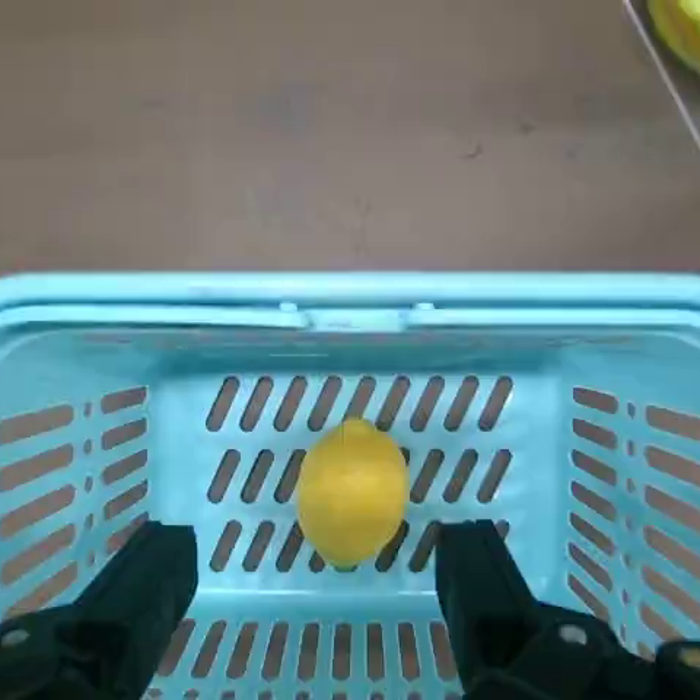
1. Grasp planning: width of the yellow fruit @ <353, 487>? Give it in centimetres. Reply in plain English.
The width across the yellow fruit @ <353, 487> works out to 7.2 cm.
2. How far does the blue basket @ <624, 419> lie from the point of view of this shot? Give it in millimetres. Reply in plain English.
The blue basket @ <624, 419> sits 283 mm from the camera.
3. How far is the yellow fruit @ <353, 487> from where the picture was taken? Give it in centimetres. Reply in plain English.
The yellow fruit @ <353, 487> has a depth from the camera of 30.6 cm.
